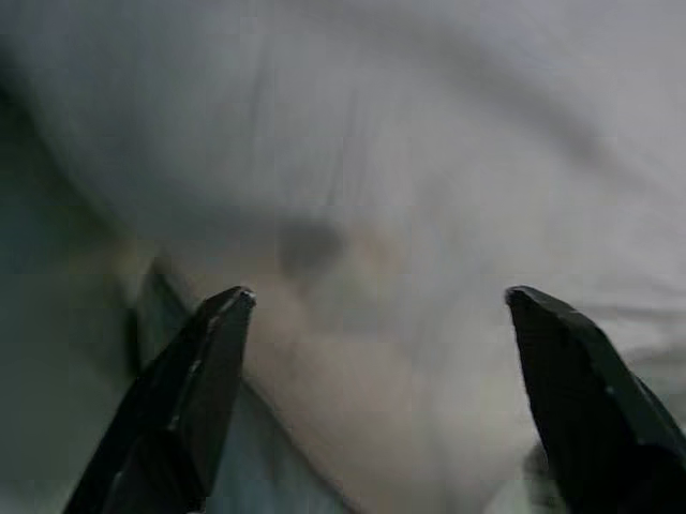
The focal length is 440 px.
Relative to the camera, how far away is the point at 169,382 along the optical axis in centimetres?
7.2

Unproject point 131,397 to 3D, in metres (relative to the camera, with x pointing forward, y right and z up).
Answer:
(0.072, -0.035, -0.023)

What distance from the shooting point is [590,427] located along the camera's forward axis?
7.3 centimetres

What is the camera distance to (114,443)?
0.064 m

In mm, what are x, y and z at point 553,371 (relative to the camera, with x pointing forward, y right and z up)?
(86, 41, -23)

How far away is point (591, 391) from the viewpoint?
73 mm

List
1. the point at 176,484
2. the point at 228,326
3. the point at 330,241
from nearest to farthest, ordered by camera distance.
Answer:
the point at 176,484
the point at 228,326
the point at 330,241

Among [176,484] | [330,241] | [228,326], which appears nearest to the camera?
[176,484]

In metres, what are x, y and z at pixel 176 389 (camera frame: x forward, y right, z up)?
(0.071, -0.028, -0.022)

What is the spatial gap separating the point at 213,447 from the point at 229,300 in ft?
0.104

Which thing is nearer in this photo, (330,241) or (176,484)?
(176,484)

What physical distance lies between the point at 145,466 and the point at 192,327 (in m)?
0.027

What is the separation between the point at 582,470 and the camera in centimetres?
7.4

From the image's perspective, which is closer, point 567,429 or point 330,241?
point 567,429

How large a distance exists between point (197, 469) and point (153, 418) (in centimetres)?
1.2

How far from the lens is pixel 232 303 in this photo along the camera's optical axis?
0.321 feet

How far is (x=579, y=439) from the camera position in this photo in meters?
0.076

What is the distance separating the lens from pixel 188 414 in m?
0.069

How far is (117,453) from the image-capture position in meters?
0.063

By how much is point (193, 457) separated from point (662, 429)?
0.233ft

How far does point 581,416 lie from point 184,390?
0.067 metres

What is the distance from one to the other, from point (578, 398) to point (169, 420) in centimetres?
6.9
